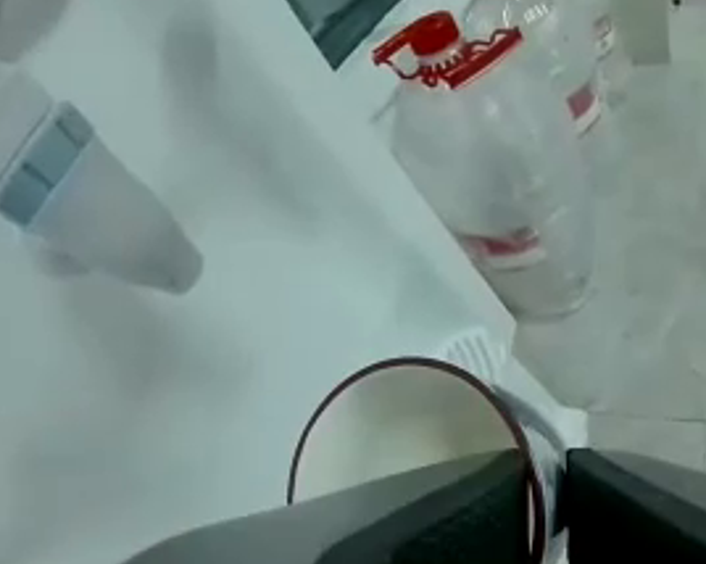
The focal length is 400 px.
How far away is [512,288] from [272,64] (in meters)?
0.646

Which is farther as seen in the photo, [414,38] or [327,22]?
[327,22]

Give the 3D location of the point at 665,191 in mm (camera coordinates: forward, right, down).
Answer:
(660, 652, -204)

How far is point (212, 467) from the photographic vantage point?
16.8 centimetres

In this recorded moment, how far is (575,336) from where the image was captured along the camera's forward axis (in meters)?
0.647

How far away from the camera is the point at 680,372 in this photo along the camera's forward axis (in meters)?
0.489

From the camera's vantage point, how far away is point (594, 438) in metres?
0.542

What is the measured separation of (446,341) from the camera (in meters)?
0.260

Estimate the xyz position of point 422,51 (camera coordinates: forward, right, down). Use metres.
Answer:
(0.471, 0.069, -0.294)

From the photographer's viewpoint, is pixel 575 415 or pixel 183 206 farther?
pixel 575 415

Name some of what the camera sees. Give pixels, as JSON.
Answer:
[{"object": "white water dispenser", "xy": [114, 217]}, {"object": "blue-tipped tap", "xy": [56, 175]}]

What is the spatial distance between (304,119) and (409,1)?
1.165m

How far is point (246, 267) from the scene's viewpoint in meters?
0.177

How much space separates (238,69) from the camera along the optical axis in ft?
0.472

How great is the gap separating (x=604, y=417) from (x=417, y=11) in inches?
42.46

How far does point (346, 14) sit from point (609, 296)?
109.6 cm

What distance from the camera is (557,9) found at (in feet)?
1.847

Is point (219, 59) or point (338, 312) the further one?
point (338, 312)
